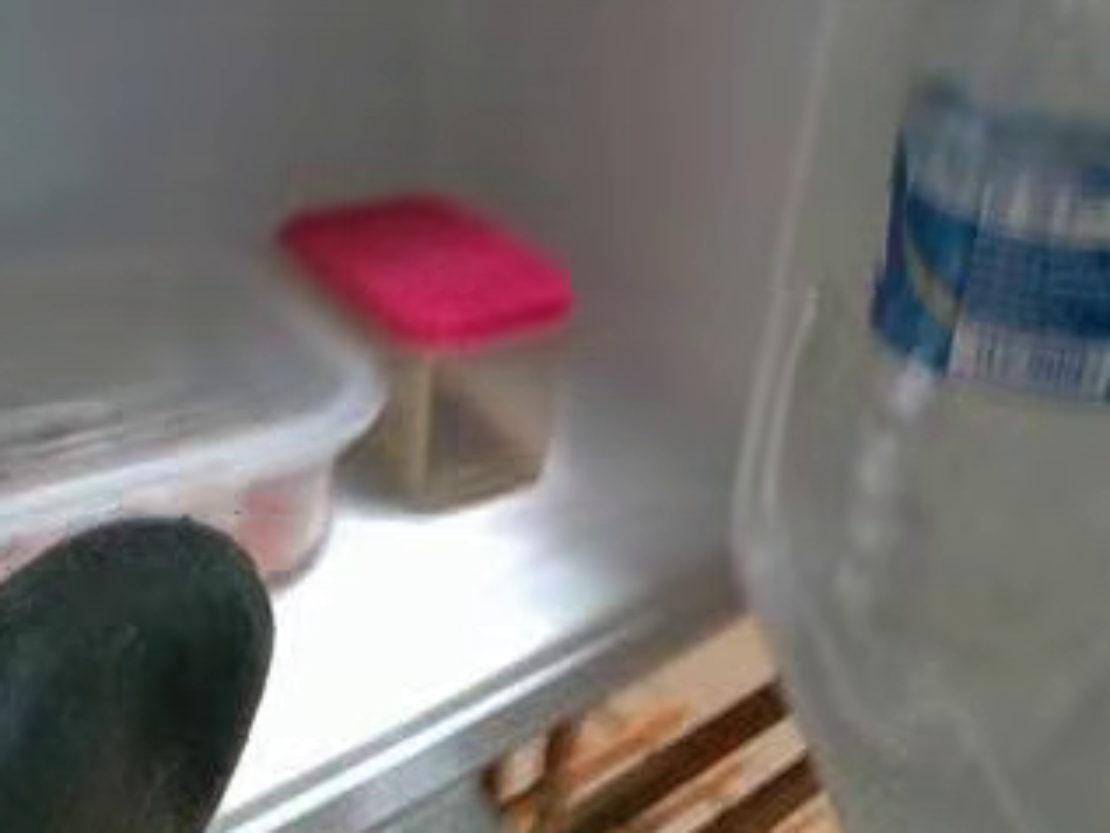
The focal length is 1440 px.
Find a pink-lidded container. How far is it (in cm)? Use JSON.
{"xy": [456, 302], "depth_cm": 43.2}
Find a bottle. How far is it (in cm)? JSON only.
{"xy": [1087, 36], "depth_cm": 25.1}
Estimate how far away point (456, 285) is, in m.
0.441
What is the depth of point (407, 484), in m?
0.447
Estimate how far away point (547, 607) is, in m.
0.431
